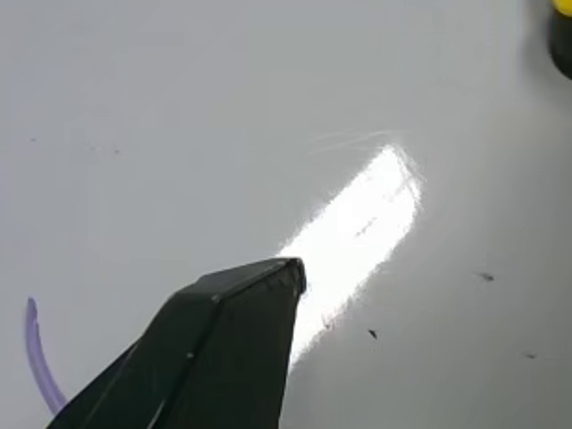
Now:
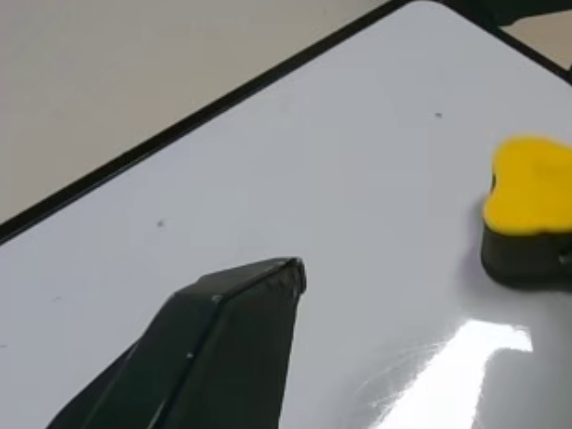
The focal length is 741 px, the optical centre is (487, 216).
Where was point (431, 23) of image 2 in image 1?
out of view
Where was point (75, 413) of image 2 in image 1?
on the gripper
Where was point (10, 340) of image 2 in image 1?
out of view
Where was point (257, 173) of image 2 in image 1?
out of view
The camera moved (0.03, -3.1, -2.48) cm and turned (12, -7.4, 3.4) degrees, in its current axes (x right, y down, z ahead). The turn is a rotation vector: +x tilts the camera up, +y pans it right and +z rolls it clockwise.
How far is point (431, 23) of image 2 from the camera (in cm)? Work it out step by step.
In image 1: out of view, so can't triangulate
Depth by eye ≈ 26.7 cm
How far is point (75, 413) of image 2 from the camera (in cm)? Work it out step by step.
In image 1: it moves with the camera, so can't triangulate
Depth by eye ≈ 6.4 cm
